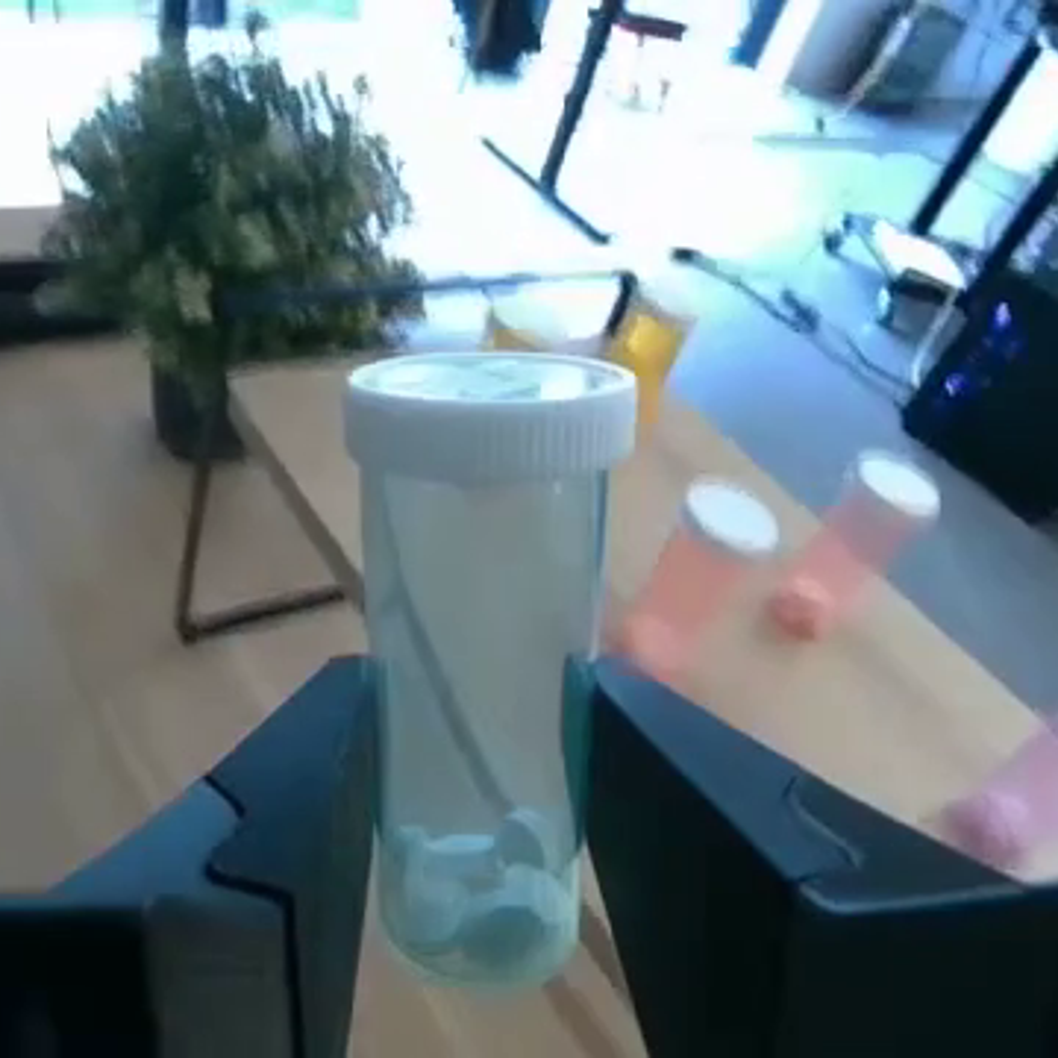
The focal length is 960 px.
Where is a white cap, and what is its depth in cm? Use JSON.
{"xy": [456, 415], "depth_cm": 8.4}
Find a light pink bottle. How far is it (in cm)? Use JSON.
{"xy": [724, 533], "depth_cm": 25.1}
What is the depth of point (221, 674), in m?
0.438
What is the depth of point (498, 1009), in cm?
35.6
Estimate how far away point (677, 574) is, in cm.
26.4
